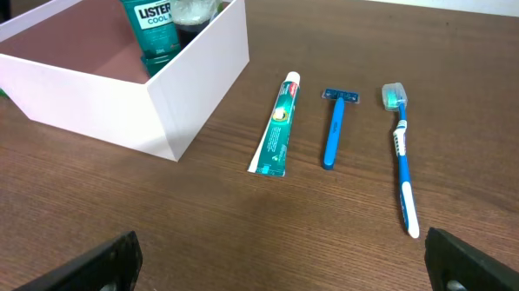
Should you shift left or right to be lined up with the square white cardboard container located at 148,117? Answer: left
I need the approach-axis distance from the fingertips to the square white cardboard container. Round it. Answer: approximately 15 centimetres
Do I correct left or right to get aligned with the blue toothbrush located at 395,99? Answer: right
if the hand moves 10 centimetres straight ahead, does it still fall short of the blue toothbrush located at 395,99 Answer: yes
